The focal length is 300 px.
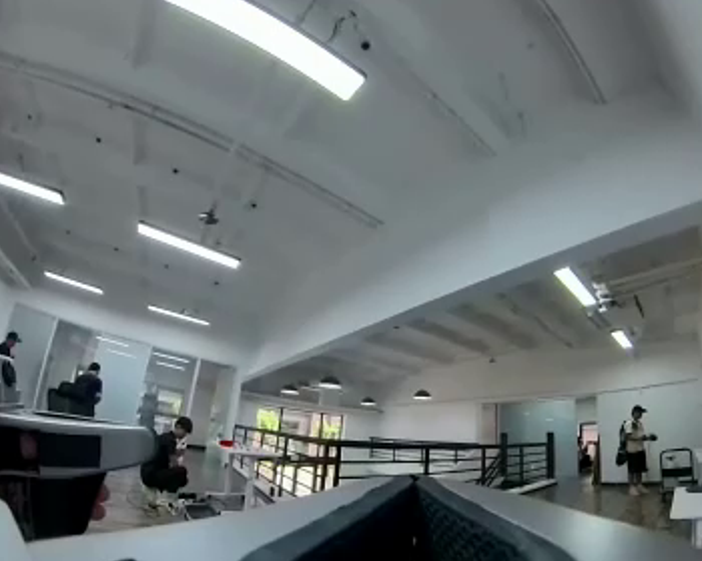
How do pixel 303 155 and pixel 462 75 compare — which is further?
pixel 303 155

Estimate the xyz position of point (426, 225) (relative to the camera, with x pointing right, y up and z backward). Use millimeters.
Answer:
(675, 520, -2731)

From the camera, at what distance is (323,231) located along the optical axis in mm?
4076

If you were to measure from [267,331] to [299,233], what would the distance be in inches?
119.14

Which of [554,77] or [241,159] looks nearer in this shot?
[554,77]

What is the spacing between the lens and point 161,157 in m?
3.304

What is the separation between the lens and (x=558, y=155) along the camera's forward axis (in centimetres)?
169.4

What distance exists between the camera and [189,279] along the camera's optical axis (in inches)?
242.72

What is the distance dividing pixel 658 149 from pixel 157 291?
8203 mm

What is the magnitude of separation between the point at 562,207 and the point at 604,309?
2680mm

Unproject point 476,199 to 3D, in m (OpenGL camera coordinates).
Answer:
(0.965, 0.673, -2.255)

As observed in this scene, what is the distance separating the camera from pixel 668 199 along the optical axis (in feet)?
3.246

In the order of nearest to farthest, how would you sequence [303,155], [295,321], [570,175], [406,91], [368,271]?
[570,175], [406,91], [303,155], [368,271], [295,321]

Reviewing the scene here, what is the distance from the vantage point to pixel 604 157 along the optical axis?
1.384 m

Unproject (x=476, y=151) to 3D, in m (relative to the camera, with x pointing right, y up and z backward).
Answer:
(1.034, 1.159, -2.421)

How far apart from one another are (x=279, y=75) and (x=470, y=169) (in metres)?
1.706

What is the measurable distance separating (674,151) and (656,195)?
31.0cm

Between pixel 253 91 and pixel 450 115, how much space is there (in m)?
1.583

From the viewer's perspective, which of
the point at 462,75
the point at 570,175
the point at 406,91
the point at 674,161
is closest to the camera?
the point at 674,161

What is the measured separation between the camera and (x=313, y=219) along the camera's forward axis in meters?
3.900

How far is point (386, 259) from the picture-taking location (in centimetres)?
315.6

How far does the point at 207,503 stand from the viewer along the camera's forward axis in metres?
2.618

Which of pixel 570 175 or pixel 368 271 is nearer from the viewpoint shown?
pixel 570 175
